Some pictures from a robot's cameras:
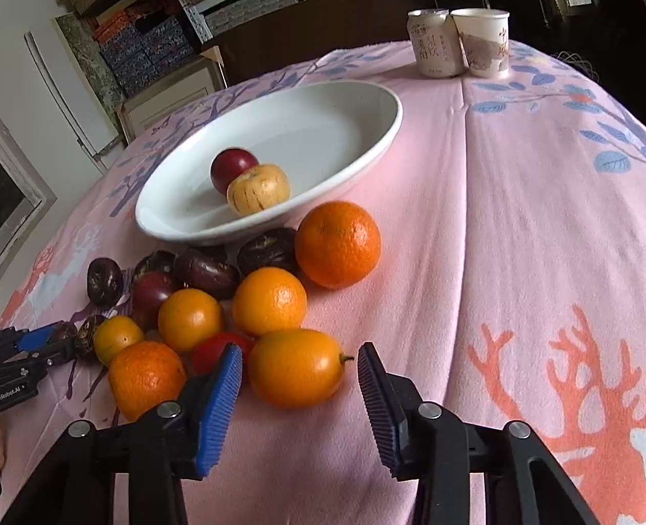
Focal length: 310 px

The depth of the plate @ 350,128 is 27.9cm.
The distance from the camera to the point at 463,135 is 22.6cm.
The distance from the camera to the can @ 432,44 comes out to 29.7cm.
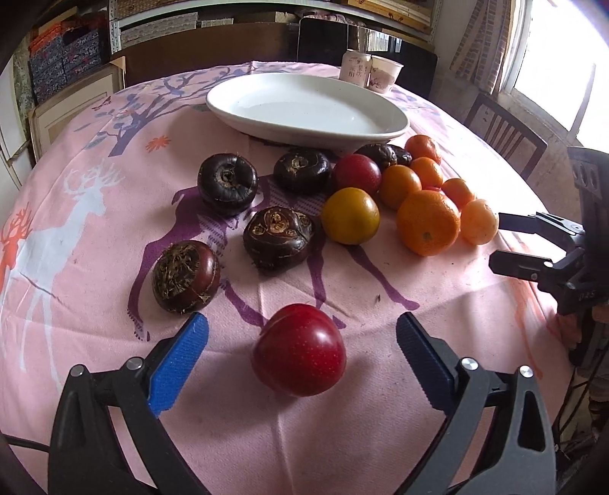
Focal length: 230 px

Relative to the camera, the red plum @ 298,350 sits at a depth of 7.5cm.
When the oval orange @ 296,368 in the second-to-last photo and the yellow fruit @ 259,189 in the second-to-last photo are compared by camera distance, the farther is the yellow fruit.
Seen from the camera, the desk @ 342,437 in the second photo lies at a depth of 8.4cm.
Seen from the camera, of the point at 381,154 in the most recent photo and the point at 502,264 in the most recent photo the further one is the point at 381,154 in the most recent photo.
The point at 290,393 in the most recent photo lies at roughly 8.0cm from the camera.
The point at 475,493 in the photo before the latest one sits 8.4cm from the camera.
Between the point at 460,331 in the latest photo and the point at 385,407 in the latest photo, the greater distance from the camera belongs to the point at 460,331 in the latest photo.
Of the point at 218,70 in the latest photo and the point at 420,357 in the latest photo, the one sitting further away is the point at 218,70 in the latest photo.
